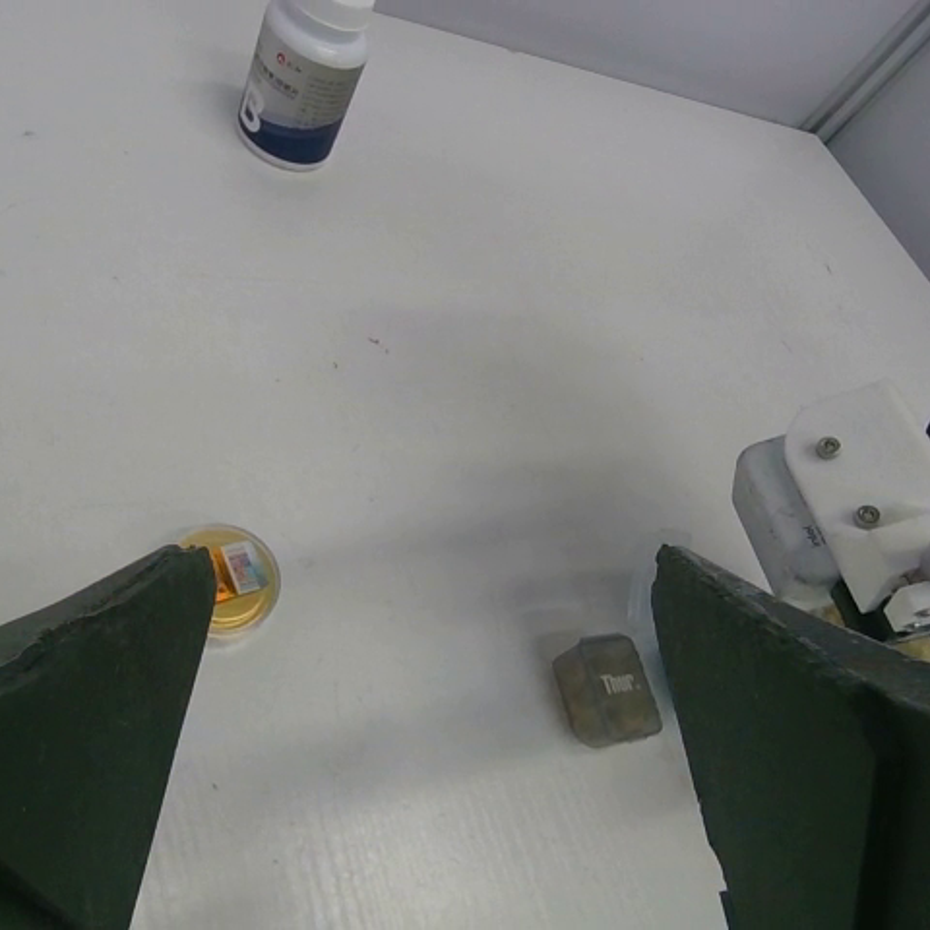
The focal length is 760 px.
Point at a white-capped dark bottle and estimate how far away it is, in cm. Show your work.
Position in the image: (301, 78)
Edge pixels: (251, 63), (352, 91)
Span in the image = √((352 - 251)² + (91 - 63)²) = 105 px
Actual span ≈ 4.8 cm
Distance from the camera = focal length · actual span / span in the image = 760 · 4.8 / 105 = 34.7 cm
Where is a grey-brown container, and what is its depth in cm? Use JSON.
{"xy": [607, 692], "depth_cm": 28.0}
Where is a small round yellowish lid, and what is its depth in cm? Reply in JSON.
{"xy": [237, 578], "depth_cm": 25.1}
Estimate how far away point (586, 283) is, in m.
0.45
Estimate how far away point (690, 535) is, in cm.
37.6
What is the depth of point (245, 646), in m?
0.25
